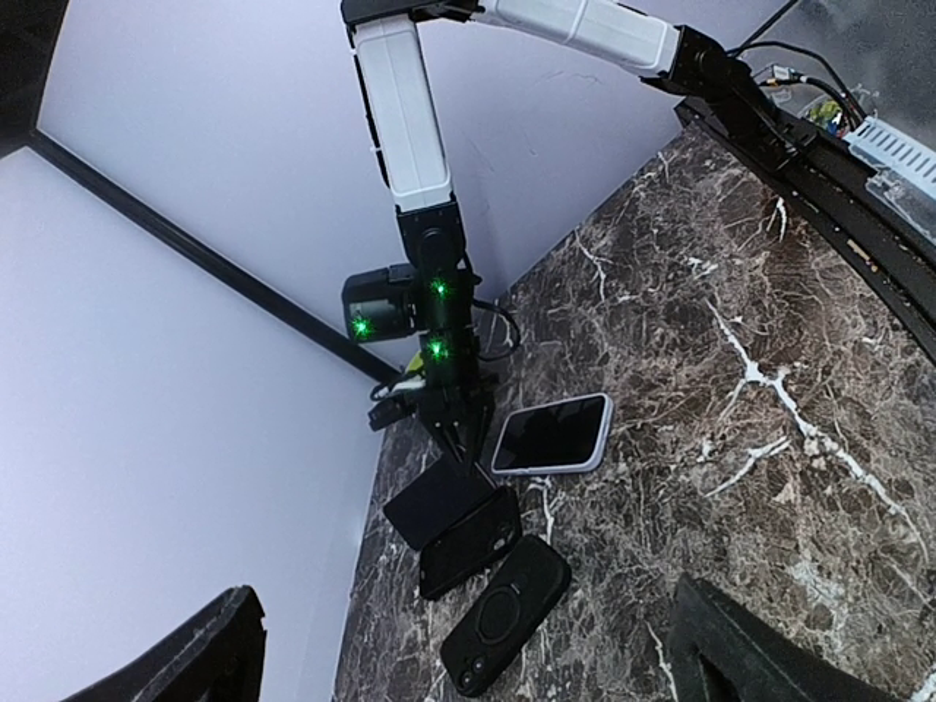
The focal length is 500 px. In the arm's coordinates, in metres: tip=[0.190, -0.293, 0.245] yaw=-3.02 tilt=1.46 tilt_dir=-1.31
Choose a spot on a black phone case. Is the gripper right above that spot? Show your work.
Black phone case: at (531, 581)
Going straight down, the gripper lands at: (808, 691)
Error right in the picture ≈ -0.177 m
Error up in the picture ≈ 0.166 m
Picture right, in the arm's axes = (cos(yaw), sin(yaw)) = (cos(-3.02), sin(-3.02)) = (-0.993, -0.121)
Picture up, in the arm's axes = (-sin(yaw), cos(yaw)) = (0.121, -0.993)
Move = error right × picture right + error up × picture up = -0.177 × (-0.993, -0.121) + 0.166 × (0.121, -0.993) = (0.196, -0.143) m
Target = tip + move = (0.190, -0.293) + (0.196, -0.143) = (0.386, -0.436) m
Distance to move = √(0.196² + (-0.143)²) = 0.243 m
Lined up (within 0.02 m)? 0.243 ≥ 0.02, so no
